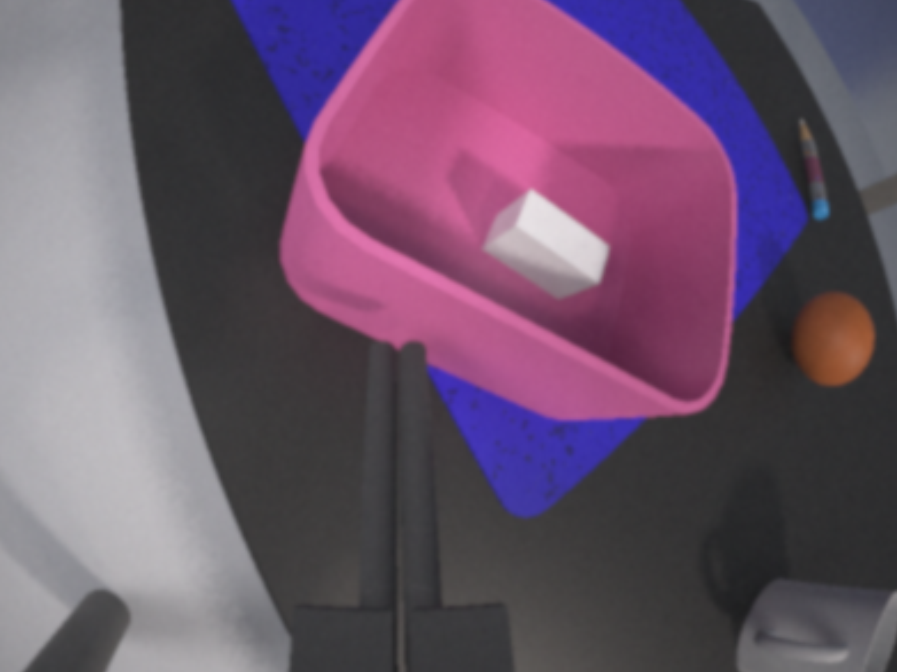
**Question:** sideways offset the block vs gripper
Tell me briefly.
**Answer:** For the block: 5.6 cm right.

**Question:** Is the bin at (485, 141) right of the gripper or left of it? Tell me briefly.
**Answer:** My answer: right.

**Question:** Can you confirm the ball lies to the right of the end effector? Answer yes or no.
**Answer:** yes

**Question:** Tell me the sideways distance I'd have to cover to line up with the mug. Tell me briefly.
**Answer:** Close to 24.6 cm right.

